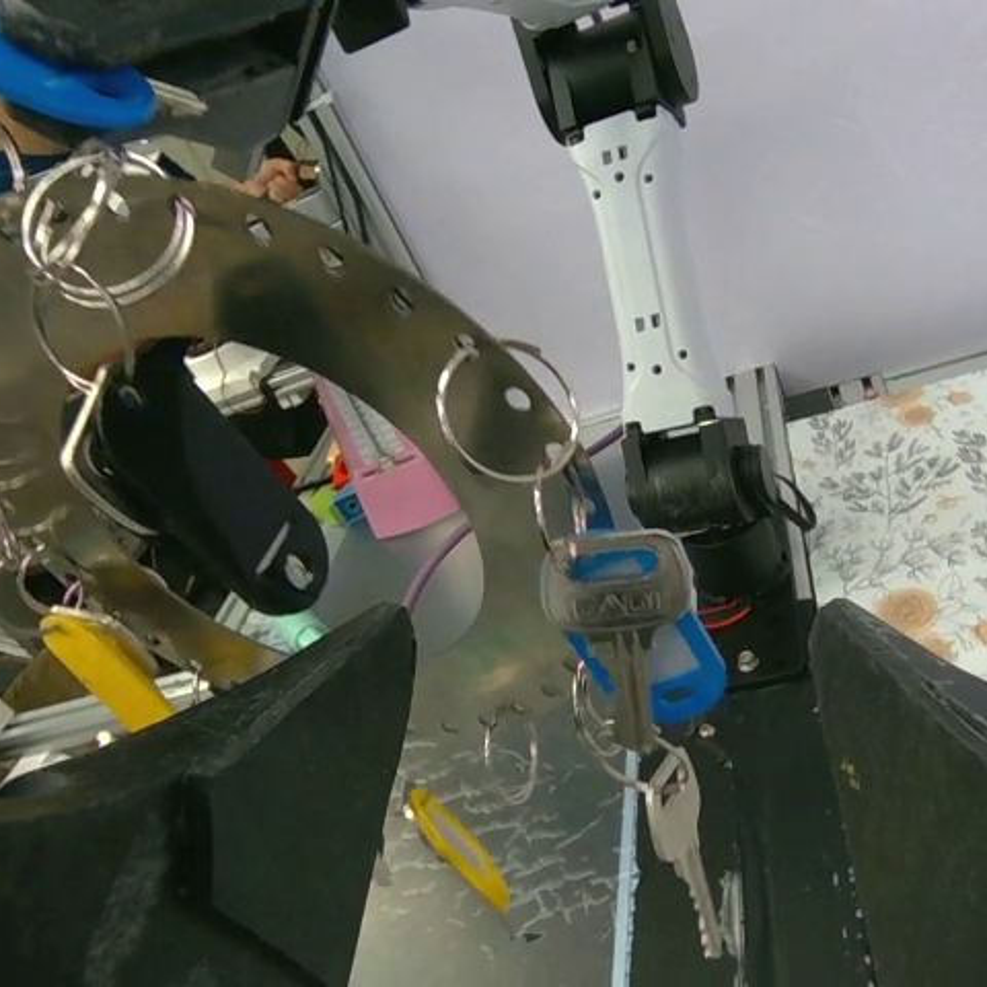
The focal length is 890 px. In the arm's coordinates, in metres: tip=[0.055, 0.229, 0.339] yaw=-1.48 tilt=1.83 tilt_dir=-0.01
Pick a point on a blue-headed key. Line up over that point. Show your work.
Blue-headed key: at (85, 93)
Going straight down, the gripper lands: below the picture
Offset right in the picture ~ -0.046 m
Offset up in the picture ~ 0.033 m
Picture right, in the arm's axes = (cos(yaw), sin(yaw)) = (cos(-1.48), sin(-1.48)) = (0.091, -0.996)
Picture up, in the arm's axes = (-sin(yaw), cos(yaw)) = (0.996, 0.091)
Move = offset right * picture right + offset up * picture up = -0.046 * (0.091, -0.996) + 0.033 * (0.996, 0.091) = (0.029, 0.049) m
Goal = tip + move = (0.055, 0.229) + (0.029, 0.049) = (0.084, 0.278) m
Length of the move = sqrt(0.029**2 + 0.049**2) = 0.057 m
Lined up before the move (within 0.02 m)? 0.057 >= 0.02, so no
